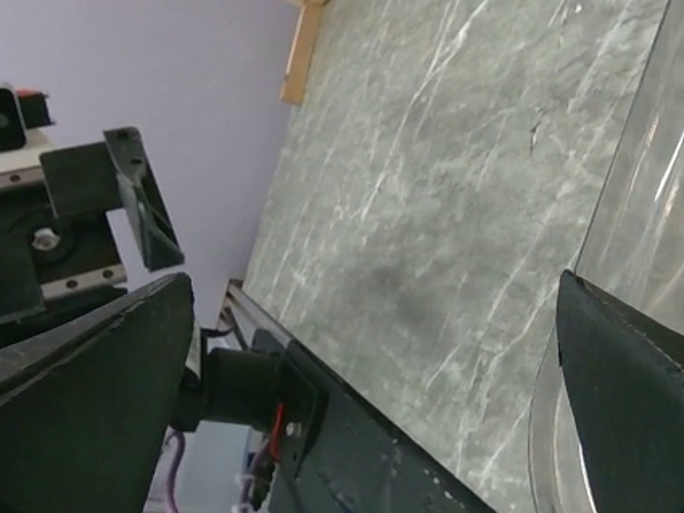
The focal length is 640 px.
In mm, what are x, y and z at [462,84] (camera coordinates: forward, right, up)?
(414, 81, 116)

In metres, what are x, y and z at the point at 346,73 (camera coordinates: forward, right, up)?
(0.636, 0.005, 0.187)

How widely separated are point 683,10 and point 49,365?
10.80 inches

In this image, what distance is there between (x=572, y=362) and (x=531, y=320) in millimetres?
173

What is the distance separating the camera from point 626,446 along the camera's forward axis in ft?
0.336

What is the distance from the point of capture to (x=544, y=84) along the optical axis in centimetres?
33.3

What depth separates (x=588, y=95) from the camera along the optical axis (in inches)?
11.76

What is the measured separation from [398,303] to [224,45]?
1.690 ft

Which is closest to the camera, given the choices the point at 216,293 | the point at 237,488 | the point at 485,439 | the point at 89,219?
the point at 485,439

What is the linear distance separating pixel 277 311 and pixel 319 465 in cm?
21.3

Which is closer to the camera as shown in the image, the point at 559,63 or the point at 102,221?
the point at 559,63

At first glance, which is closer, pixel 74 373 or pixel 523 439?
pixel 74 373

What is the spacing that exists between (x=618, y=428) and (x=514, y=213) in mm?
237

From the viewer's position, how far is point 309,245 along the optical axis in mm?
615

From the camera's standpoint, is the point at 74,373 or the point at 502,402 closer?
the point at 74,373

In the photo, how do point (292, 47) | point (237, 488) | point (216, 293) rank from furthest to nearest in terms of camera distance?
point (216, 293), point (292, 47), point (237, 488)

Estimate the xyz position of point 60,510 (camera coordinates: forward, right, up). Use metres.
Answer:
(0.098, -0.041, -0.037)

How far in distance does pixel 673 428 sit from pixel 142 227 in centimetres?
30.9

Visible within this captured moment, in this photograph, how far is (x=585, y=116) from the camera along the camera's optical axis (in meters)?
0.298

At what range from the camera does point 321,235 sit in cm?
59.7

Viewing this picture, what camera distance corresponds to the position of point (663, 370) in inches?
3.45

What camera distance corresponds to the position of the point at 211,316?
0.863 metres

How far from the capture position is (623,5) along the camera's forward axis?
0.946ft
